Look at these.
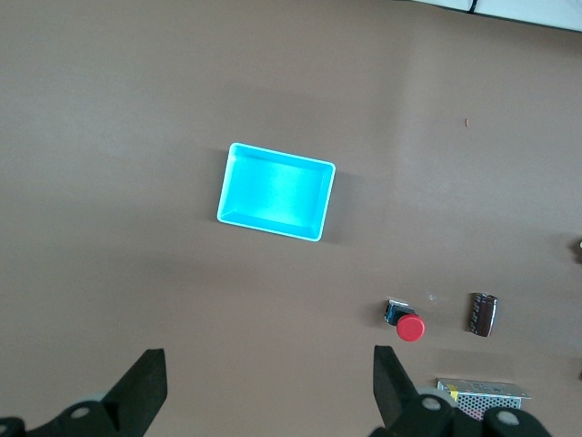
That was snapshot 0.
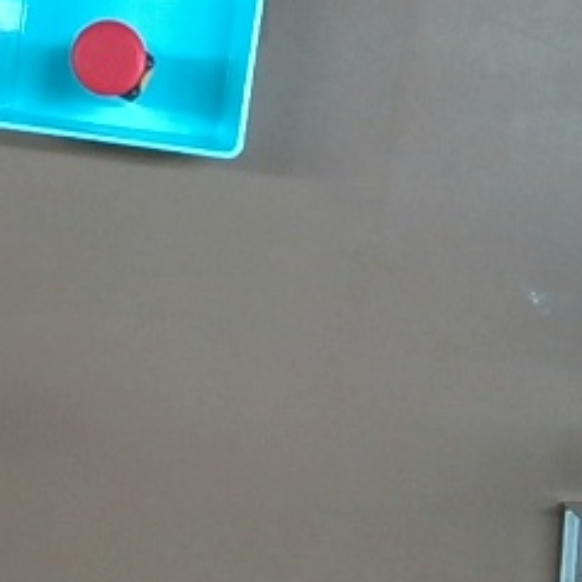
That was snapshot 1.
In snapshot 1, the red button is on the left.
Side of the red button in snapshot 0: right.
